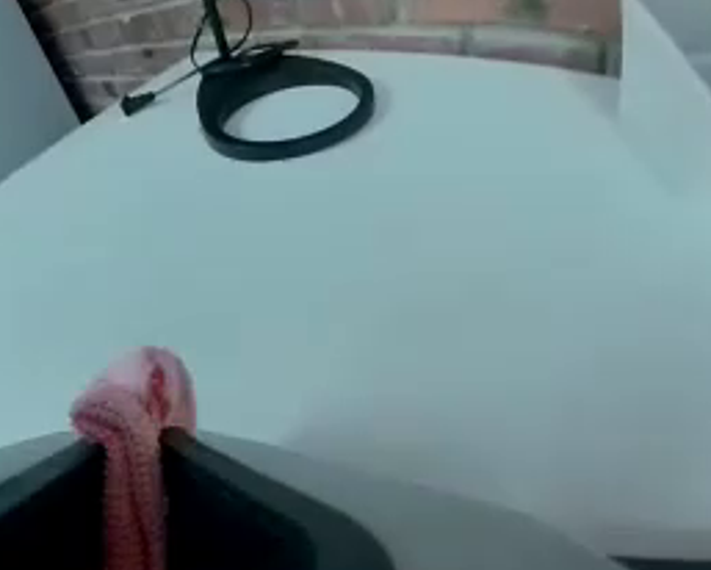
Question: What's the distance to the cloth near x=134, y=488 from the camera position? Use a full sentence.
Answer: Looking through the camera, the cloth near x=134, y=488 is about 8.9cm away.

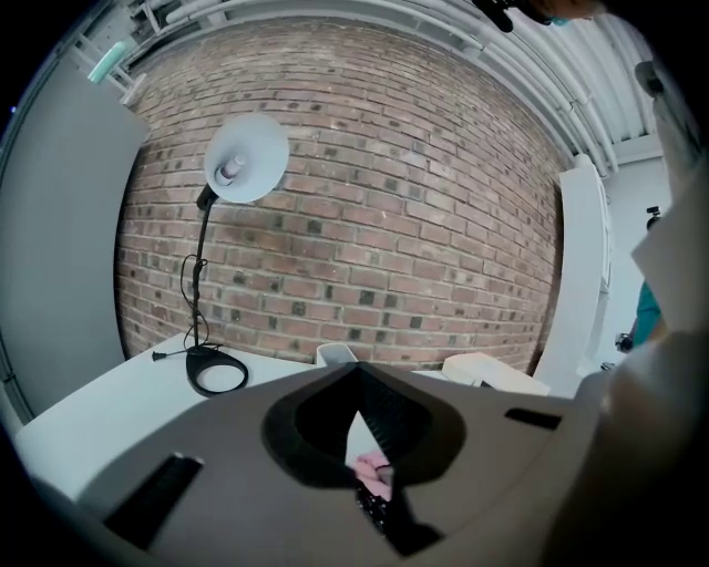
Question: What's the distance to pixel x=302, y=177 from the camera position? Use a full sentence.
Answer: Looking through the camera, pixel x=302, y=177 is about 41.3cm away.

